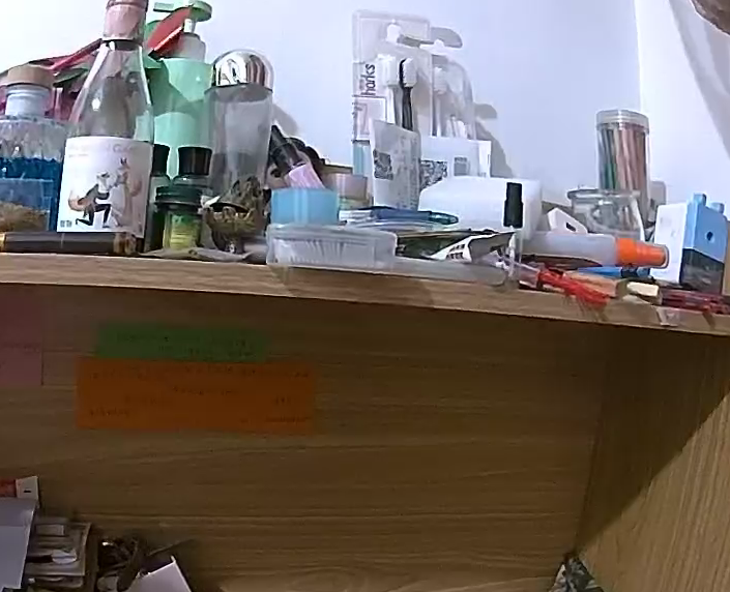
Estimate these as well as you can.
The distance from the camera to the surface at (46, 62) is 45.6 centimeters.
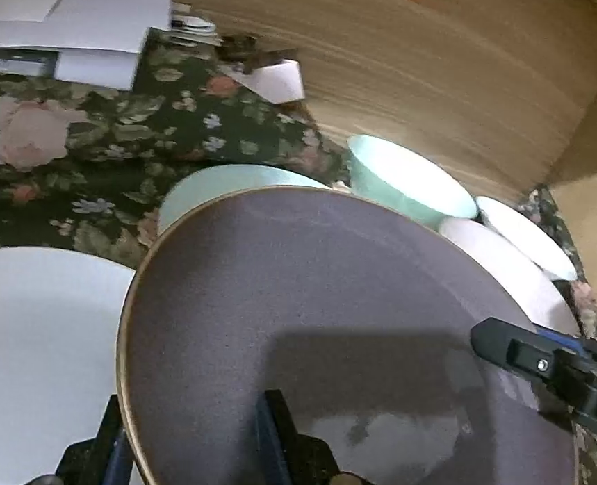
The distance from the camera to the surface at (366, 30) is 39.1 centimeters.
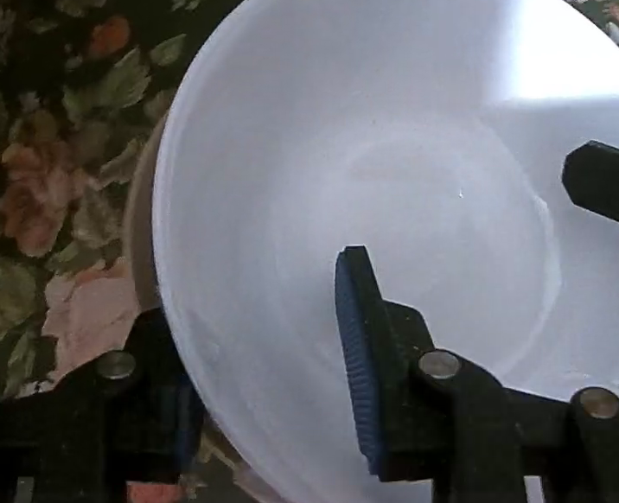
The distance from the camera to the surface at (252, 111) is 11.7 centimeters.
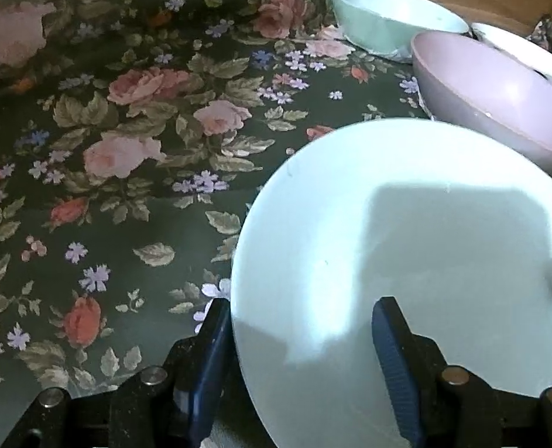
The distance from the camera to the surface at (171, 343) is 13.6 centimeters.
